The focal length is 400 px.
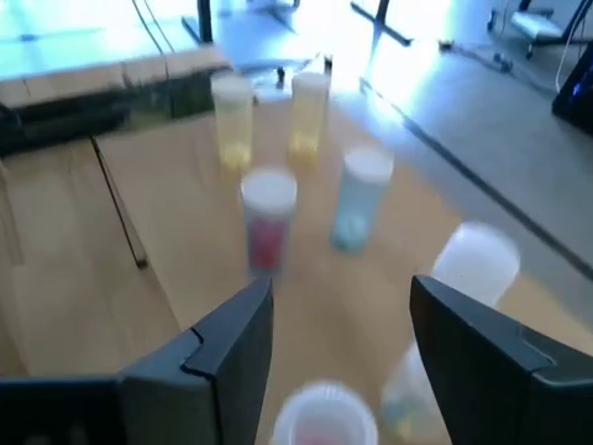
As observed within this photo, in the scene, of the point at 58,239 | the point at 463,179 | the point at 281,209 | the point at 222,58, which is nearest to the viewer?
the point at 281,209

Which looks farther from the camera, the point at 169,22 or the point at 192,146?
the point at 169,22

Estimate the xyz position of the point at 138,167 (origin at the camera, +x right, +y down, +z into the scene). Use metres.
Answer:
(-0.107, -0.037, 0.276)

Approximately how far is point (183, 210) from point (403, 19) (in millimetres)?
3357

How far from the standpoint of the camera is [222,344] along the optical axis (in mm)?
68

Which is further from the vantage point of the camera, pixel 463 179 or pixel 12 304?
pixel 463 179

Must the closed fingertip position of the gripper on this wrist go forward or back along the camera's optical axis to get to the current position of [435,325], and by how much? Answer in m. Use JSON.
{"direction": "back", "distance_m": 0.020}

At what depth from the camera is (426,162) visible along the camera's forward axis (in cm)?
188.7

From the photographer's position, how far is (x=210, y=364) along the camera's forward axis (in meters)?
0.06

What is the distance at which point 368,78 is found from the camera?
2421 mm

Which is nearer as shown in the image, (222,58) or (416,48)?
(222,58)

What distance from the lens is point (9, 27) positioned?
2.48 m

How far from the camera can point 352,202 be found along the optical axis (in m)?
0.21

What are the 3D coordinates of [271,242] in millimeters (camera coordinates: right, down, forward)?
(-12, 10, 201)

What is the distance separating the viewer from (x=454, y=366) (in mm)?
81

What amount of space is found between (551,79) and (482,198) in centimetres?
149.4

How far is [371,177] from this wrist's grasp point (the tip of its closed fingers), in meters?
0.10

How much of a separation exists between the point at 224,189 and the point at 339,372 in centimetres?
13.9

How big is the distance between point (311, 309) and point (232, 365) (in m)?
0.15

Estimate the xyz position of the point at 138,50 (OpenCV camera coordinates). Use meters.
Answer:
(-0.950, -1.041, 2.443)

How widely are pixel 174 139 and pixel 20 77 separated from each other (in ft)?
1.45

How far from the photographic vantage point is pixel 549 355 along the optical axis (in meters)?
0.06

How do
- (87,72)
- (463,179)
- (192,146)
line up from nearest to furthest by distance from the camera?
(192,146), (87,72), (463,179)

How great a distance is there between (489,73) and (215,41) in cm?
181.0

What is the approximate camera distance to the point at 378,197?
0.689 feet

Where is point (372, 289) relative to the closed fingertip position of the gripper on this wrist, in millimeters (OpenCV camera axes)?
(28, 19, 115)

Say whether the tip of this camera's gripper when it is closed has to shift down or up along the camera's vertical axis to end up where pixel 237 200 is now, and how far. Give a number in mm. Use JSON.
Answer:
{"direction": "up", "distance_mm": 33}
